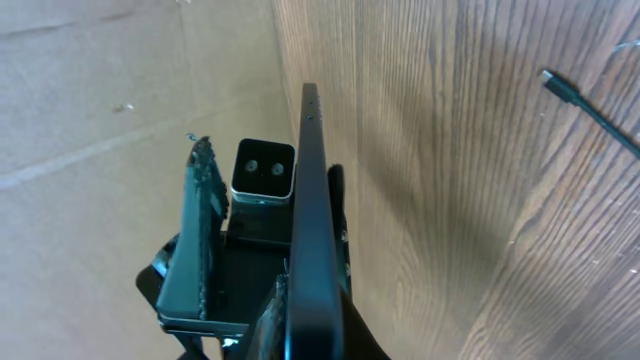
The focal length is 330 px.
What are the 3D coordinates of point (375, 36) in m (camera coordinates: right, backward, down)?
(0.061, -0.336, -0.148)

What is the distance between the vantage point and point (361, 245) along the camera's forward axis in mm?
563

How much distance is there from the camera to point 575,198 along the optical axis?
0.844 ft

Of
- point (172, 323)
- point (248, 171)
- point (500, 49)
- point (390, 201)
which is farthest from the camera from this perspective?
point (390, 201)

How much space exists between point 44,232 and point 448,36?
0.501 m

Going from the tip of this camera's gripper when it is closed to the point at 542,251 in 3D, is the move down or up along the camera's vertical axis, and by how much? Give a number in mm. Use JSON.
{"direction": "down", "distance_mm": 33}

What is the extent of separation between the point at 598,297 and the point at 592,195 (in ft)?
0.334

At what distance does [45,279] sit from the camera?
42.1cm

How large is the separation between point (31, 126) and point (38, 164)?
0.045 meters

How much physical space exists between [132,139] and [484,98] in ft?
1.330

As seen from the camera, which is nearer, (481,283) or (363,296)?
(481,283)

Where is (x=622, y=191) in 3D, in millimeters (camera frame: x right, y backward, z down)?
(219, -231, 9)

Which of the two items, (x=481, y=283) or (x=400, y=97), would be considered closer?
(x=400, y=97)

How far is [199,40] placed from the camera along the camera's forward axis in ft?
1.357

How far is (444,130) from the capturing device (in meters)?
0.324

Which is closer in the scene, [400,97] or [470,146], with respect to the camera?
[470,146]

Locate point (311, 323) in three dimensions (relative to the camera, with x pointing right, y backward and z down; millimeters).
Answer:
(-1, -66, 29)

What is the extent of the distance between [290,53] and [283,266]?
36.2cm

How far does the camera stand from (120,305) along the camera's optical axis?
0.509 metres

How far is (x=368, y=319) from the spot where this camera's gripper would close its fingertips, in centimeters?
65.9

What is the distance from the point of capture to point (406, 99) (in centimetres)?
34.2

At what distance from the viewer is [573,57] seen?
217mm

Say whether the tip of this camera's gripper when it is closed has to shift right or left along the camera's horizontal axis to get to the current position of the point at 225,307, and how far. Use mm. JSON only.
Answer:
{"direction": "left", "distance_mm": 45}

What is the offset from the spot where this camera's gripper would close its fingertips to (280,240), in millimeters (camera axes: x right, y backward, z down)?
(-21, -95, 1)

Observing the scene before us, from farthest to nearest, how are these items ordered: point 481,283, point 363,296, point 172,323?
point 363,296 > point 481,283 > point 172,323

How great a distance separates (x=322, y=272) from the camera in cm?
7.5
